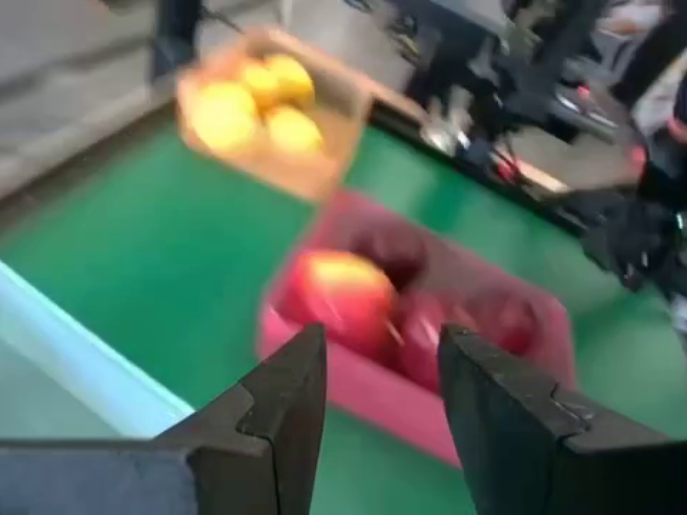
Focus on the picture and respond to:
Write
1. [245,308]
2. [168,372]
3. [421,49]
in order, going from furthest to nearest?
[421,49] → [245,308] → [168,372]

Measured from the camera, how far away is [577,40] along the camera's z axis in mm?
598

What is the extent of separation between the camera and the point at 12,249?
34.4cm

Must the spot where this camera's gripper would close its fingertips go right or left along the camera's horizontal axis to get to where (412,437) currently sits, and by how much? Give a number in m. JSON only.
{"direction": "right", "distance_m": 0.042}

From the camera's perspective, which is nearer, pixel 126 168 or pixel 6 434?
pixel 6 434

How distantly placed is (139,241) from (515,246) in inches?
19.03

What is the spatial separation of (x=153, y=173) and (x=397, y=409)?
325 millimetres

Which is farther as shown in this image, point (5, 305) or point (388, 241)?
point (388, 241)

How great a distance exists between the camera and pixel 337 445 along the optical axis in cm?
33.3

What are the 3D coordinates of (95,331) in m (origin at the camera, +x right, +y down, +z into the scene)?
(-0.176, 0.052, 0.326)

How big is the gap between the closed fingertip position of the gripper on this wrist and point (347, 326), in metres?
0.24

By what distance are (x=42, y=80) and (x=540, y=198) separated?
211.6 centimetres

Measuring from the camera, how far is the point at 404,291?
1.351ft

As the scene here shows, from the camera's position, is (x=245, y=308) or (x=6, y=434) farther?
(x=245, y=308)

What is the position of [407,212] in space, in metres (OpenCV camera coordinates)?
(0.081, -0.058, 0.597)

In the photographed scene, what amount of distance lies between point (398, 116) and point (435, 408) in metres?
0.57

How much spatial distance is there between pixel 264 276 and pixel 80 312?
150 millimetres

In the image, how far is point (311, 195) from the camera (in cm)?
51.9

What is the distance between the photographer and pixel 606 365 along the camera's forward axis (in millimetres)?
532

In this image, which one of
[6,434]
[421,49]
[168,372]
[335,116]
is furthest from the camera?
[421,49]

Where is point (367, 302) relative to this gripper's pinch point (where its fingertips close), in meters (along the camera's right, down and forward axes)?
(0.008, 0.014, 0.239)

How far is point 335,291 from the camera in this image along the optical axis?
13.59 inches

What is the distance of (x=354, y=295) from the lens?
1.137 feet

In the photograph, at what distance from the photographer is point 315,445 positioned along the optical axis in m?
0.09

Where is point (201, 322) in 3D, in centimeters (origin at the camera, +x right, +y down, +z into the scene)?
(-11.2, 5.1, 36.3)

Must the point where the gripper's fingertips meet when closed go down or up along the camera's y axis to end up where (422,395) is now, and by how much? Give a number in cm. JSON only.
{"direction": "down", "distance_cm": 7.1}

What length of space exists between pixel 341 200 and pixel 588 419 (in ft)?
1.25
